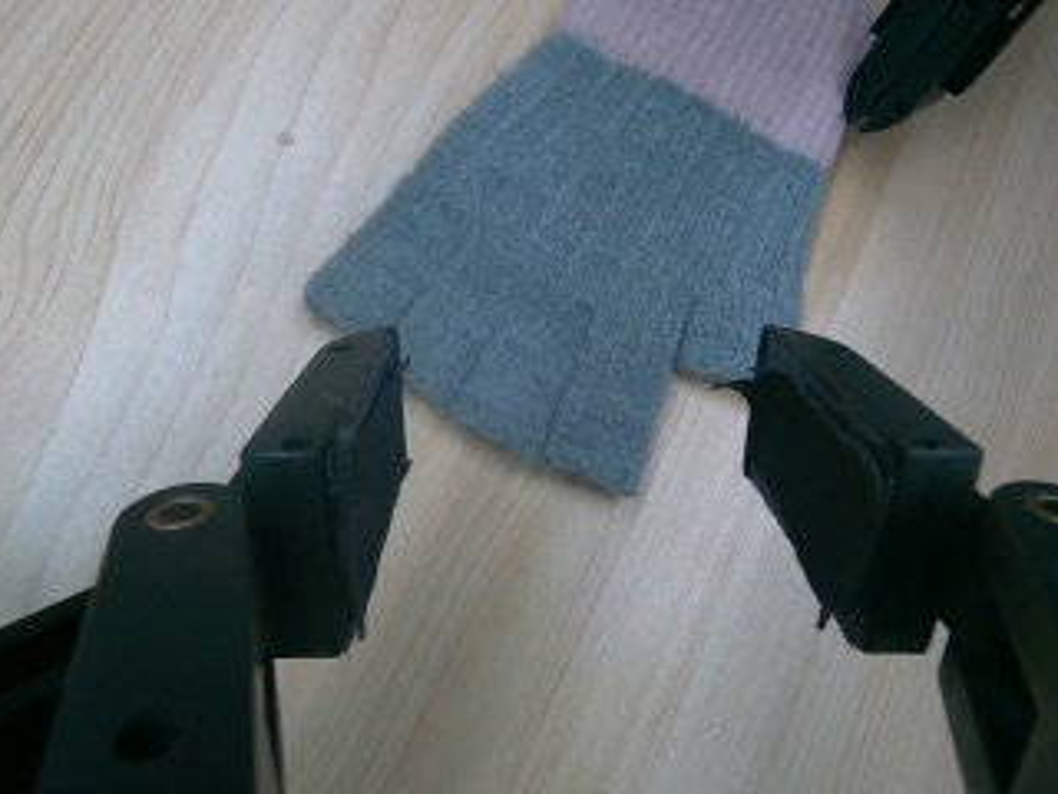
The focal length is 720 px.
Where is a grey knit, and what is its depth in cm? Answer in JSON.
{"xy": [576, 253], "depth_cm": 18.7}
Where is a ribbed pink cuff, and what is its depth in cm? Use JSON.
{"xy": [762, 57], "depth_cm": 21.0}
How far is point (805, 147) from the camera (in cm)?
20.3
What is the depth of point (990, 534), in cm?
7.2
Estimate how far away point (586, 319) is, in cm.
18.5
